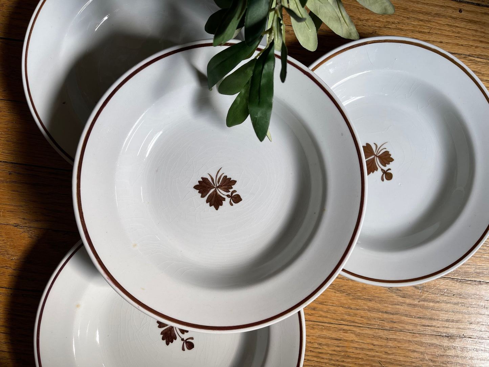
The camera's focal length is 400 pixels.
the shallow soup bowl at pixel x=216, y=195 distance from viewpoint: 0.355 m
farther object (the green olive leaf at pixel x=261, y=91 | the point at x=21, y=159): the point at x=21, y=159
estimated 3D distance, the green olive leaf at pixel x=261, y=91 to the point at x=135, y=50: 0.188 m
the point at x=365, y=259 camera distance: 0.387 m
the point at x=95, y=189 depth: 0.317 m
